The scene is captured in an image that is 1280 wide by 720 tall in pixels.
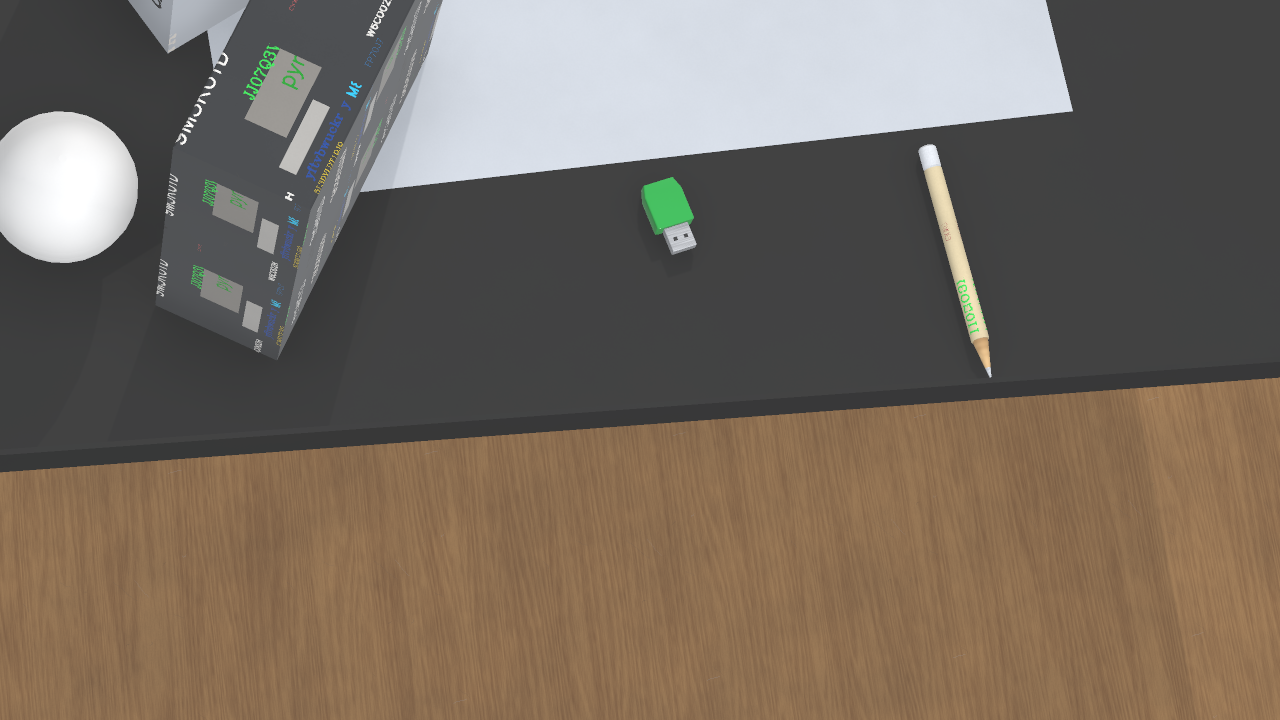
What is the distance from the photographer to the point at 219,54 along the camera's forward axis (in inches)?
60.70

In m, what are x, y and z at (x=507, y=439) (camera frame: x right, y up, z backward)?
(-0.094, -0.056, -2.361)

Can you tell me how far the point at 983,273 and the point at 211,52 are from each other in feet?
1.23

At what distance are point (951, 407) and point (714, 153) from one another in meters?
0.89

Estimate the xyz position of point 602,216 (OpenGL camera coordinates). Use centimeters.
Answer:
(-1.7, 6.7, -154.9)

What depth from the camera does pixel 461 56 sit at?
5.127 ft

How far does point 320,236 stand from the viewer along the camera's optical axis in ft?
4.68

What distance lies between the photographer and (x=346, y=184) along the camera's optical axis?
143.9 cm

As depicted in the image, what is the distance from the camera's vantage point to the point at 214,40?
60.77 inches

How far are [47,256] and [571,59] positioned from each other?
10.66 inches

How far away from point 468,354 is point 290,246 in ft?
0.55

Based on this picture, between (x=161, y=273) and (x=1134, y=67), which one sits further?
(x=1134, y=67)

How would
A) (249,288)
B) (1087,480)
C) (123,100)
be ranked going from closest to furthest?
(249,288) → (123,100) → (1087,480)

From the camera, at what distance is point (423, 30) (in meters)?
1.48

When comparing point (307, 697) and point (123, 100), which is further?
point (307, 697)

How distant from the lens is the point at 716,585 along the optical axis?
7.718 feet

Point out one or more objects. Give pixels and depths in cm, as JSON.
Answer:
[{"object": "ball", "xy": [65, 187], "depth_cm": 143.9}]

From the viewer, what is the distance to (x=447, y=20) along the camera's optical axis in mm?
1568
